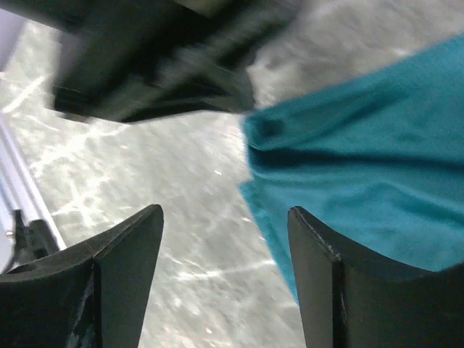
Measured against the claw, the cloth at (x=399, y=151) lies right.
The distance between the lens and the cloth at (x=399, y=151) is 16.6 cm.
